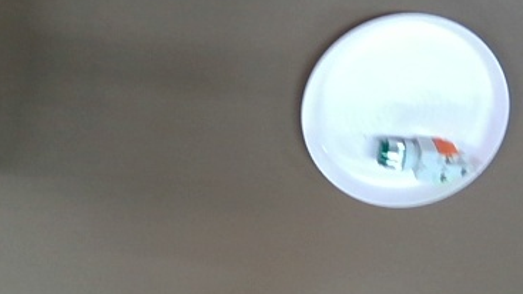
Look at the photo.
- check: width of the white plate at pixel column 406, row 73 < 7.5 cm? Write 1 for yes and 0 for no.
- 0
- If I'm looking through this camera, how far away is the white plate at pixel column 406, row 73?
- 49.6 cm.
